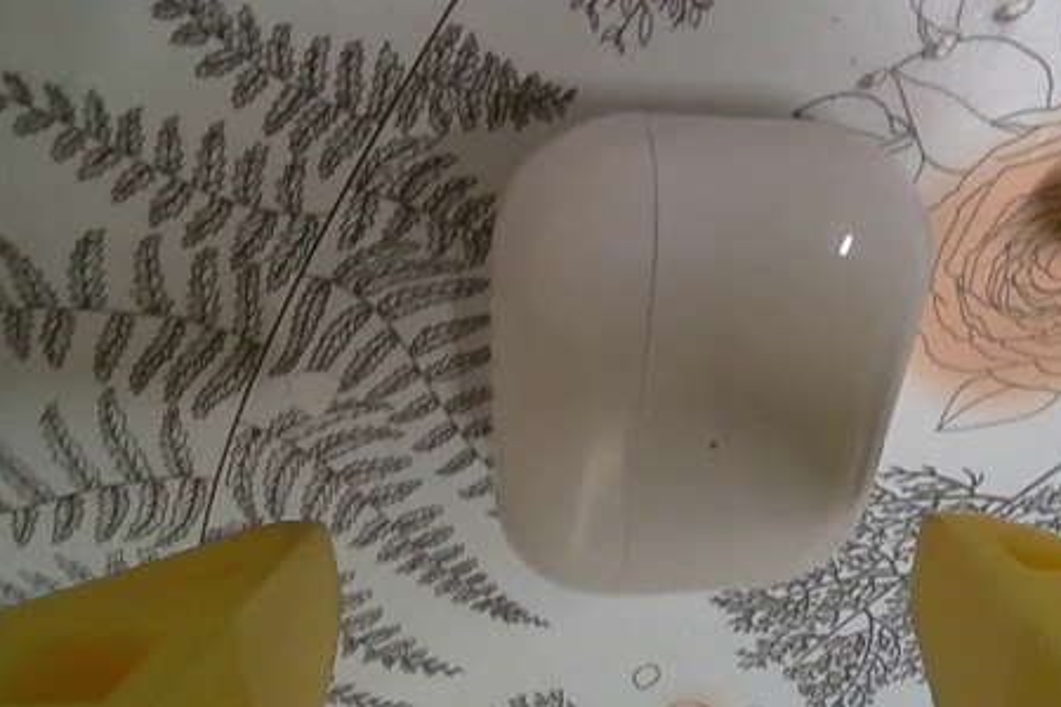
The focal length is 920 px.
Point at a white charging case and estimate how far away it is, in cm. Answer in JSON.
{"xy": [708, 281], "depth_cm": 8.9}
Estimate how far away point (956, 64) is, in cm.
9.6
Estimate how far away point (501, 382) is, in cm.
10.4
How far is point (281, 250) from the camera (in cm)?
10.4
